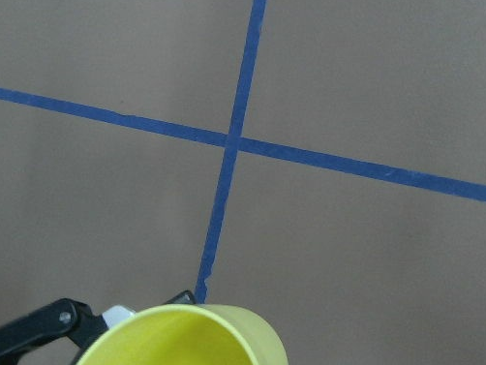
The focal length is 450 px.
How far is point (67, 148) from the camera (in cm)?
37.2
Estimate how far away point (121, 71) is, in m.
0.358
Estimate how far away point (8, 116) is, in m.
0.391
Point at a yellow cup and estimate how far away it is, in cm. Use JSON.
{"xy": [171, 350], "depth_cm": 19.4}
